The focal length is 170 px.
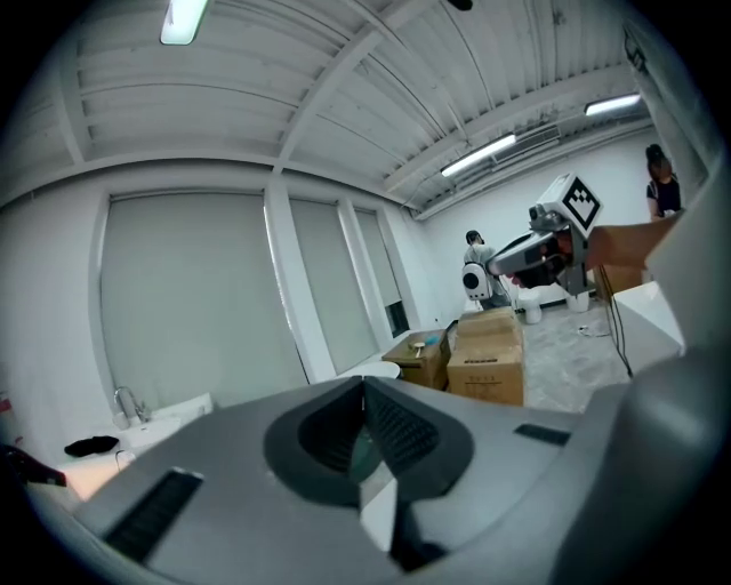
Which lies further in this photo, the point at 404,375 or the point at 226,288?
the point at 404,375

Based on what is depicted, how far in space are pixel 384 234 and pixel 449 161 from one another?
1.690 meters

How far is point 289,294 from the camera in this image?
1.398 metres

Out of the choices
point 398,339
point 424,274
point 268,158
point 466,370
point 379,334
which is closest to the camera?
point 466,370

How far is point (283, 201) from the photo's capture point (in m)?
1.533

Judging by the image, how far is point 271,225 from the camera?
146.9cm

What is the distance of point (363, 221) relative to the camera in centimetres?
258.0

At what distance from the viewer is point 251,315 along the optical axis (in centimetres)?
127.3

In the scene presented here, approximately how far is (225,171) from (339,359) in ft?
6.961

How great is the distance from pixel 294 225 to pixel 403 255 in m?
1.787

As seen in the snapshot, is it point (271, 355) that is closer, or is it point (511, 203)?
point (271, 355)

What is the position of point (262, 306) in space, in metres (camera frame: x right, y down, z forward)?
(-0.881, 0.129, 1.350)

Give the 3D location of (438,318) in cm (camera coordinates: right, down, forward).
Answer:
(138.8, 50.4, 312.6)

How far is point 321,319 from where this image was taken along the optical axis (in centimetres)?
168.6

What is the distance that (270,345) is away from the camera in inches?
51.97

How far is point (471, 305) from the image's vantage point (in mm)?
2913

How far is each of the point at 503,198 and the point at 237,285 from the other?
14.192 feet

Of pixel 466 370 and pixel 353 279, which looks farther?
pixel 353 279

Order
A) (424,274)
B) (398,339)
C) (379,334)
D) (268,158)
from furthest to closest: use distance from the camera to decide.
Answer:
1. (424,274)
2. (398,339)
3. (379,334)
4. (268,158)

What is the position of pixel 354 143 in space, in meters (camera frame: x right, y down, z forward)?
(-0.121, -1.724, 1.639)

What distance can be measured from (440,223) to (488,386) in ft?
11.122

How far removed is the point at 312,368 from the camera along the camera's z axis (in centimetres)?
136.9

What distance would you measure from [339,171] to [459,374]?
2489 mm
